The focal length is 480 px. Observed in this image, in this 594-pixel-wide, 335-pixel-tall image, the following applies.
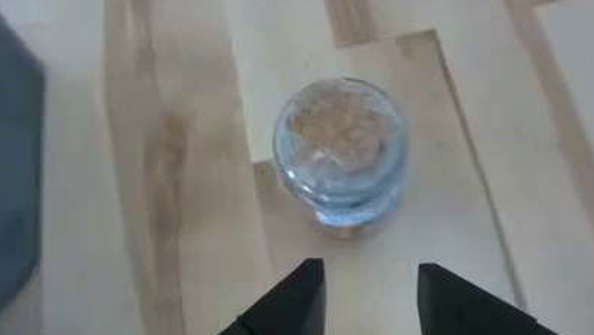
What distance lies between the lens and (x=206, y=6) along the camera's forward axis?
8.97 inches

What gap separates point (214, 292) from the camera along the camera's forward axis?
17.8 centimetres

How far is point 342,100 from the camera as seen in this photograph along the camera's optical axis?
0.136 metres

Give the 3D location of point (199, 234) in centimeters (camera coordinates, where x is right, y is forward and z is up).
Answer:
(-3.7, 18.7, -2.6)

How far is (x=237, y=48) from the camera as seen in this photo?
8.55 inches

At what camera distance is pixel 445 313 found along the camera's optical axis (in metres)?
0.084

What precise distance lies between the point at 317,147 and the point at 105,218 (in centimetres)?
10.6

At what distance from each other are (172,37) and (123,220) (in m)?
0.086

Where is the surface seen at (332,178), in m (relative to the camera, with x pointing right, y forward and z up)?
(0.010, 0.131, -0.003)

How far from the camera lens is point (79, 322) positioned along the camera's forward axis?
0.180 metres

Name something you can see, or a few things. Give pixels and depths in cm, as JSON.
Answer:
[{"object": "small jar", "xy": [339, 153], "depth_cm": 13.1}]

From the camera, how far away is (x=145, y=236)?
190mm

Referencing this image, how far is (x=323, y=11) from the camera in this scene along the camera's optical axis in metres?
0.219

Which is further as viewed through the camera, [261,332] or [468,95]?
[468,95]

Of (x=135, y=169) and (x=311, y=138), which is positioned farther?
(x=135, y=169)

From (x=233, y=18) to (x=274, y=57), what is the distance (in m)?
0.029

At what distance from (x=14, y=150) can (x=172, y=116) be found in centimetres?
6.0

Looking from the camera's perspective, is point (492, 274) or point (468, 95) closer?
point (492, 274)
